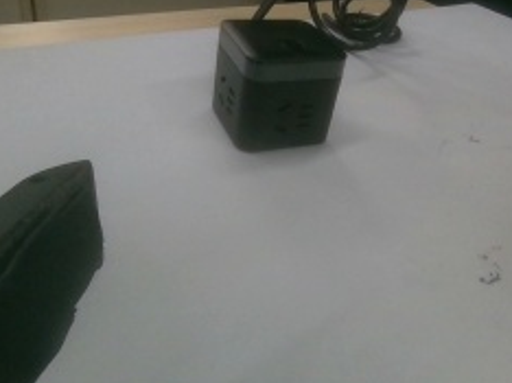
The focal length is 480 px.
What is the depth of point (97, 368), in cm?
15.6
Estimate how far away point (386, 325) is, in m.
0.188
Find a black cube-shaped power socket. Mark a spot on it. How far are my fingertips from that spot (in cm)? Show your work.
Where the fingertips would meet: pixel (309, 180), depth: about 11.4 cm
Black cube-shaped power socket: pixel (281, 60), depth: about 24.4 cm
Forward = object depth - fingertip depth = 24.4 - 11.4 = 13.0 cm
Right of the fingertips: about -0.4 cm
Down from the fingertips: about -5.3 cm
Straight-line distance = sqrt(forward^2 + right^2 + down^2) = sqrt(13.0^2 + (-0.4)^2 + (-5.3)^2) = 14.0 cm
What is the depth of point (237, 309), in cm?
18.3
